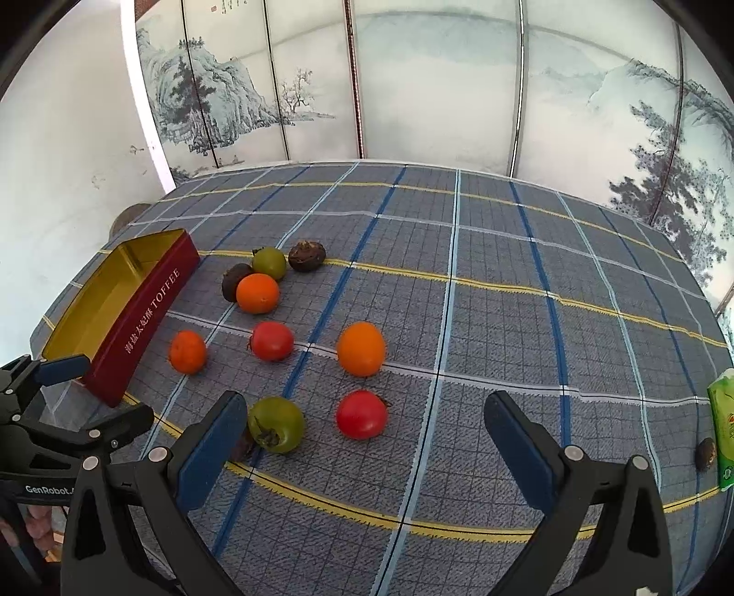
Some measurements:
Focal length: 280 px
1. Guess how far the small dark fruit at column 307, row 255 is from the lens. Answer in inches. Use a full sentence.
The depth of the small dark fruit at column 307, row 255 is 11.1 in.
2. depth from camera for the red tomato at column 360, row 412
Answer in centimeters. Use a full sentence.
The camera sees the red tomato at column 360, row 412 at a depth of 16.0 cm.
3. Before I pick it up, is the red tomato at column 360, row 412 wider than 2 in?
Nope
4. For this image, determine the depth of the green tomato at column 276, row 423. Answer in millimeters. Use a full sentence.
Measured from the camera, the green tomato at column 276, row 423 is 151 mm away.
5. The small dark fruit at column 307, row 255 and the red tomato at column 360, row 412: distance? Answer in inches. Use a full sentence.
The real-world distance between the small dark fruit at column 307, row 255 and the red tomato at column 360, row 412 is approximately 7.0 in.
